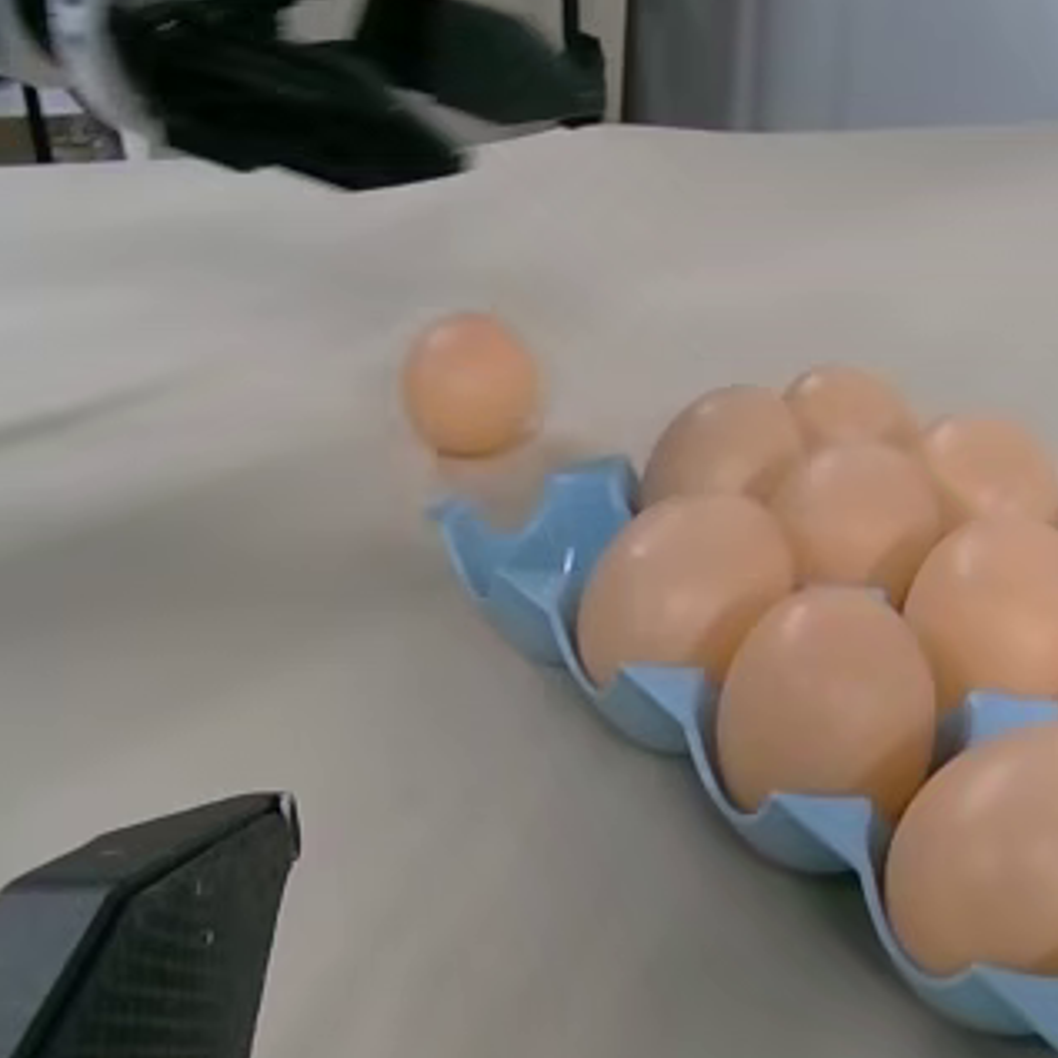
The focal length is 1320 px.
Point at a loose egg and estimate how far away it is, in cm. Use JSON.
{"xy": [472, 382], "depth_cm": 39.0}
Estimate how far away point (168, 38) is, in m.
0.334
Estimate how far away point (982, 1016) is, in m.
0.215
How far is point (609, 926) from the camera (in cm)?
25.0
